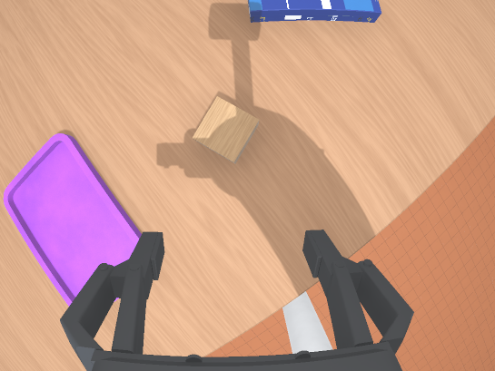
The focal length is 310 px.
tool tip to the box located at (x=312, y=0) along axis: 0.167 m.
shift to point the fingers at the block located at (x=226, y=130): 0.001 m left; 0.035 m up.
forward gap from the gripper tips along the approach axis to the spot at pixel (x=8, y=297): 0.105 m.
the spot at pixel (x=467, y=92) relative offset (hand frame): 0.276 m right; 0.096 m up; 0.143 m forward.
